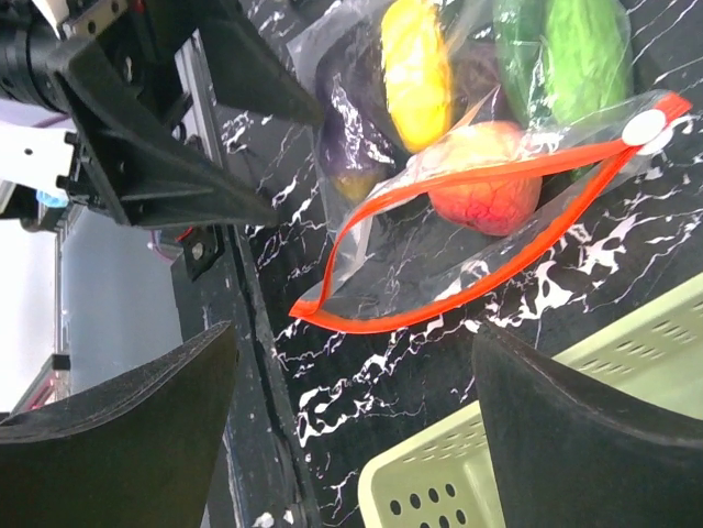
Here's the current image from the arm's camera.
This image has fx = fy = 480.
Input: how far is the purple eggplant seen at (360, 158) away from the gripper tips
Answer in cm. Just the number.
Output: 21.4
